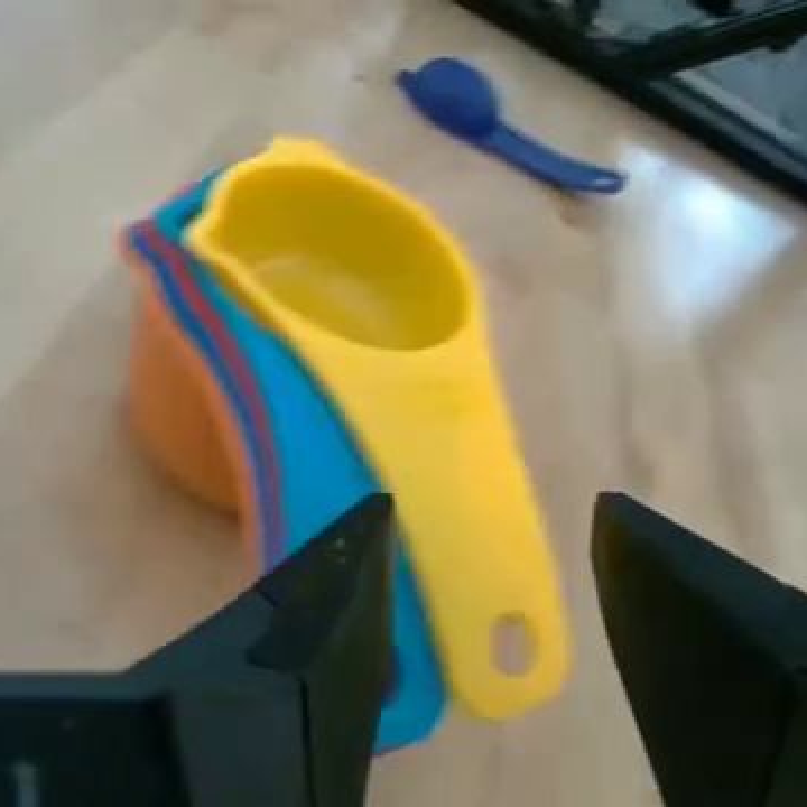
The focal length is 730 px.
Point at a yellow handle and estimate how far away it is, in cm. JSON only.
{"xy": [483, 559], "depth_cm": 13.4}
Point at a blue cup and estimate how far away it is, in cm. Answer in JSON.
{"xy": [471, 110], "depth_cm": 37.5}
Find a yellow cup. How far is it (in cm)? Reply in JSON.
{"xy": [350, 267], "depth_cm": 19.3}
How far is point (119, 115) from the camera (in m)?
0.27
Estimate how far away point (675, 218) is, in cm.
44.1
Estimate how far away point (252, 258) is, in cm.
17.7
